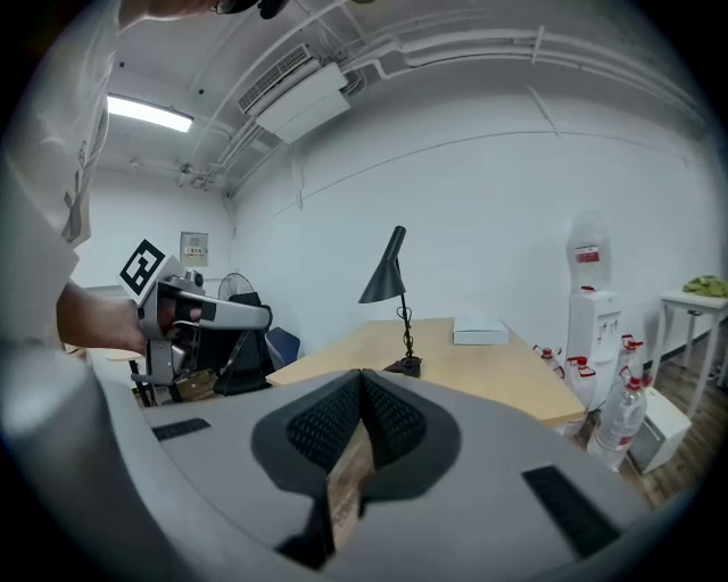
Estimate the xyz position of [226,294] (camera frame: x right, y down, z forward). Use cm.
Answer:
(-184.6, 9.2, 191.1)

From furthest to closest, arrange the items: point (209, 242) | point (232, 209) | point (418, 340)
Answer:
1. point (232, 209)
2. point (209, 242)
3. point (418, 340)

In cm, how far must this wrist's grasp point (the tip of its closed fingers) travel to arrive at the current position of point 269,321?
12.6

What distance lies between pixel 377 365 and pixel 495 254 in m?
1.097

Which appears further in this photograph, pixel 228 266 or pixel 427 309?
pixel 228 266

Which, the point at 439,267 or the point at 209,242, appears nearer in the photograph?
the point at 439,267

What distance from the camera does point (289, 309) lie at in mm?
1892

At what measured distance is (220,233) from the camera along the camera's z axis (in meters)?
2.230

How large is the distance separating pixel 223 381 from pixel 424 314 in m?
1.685

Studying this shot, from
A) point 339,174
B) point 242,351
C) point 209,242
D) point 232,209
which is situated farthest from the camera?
point 232,209

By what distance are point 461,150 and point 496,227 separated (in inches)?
27.04

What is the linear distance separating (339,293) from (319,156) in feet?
5.122

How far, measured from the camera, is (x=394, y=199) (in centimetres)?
131.9

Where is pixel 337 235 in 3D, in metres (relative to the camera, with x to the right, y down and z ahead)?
(-0.272, -0.491, 1.560)

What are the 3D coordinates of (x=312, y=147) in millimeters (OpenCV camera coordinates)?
(-641, -1675, 1652)

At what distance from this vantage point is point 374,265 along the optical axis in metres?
1.427

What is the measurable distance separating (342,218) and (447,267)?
1012mm

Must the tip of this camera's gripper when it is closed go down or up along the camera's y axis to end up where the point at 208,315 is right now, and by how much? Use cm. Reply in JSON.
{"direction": "up", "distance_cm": 2.6}

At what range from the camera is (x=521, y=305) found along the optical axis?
0.969m

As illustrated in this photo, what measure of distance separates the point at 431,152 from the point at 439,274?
1.012 meters

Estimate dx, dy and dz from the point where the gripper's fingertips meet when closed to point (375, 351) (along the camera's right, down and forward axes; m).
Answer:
(0.052, 0.247, 0.670)

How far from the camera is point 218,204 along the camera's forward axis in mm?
2171

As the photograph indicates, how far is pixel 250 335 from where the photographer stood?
1.303 metres

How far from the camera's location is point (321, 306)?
66.43 inches

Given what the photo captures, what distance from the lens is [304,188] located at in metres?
1.712

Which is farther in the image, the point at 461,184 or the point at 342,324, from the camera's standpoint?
the point at 342,324

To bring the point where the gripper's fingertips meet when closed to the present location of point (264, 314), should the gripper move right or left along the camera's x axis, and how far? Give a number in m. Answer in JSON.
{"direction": "left", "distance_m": 0.106}
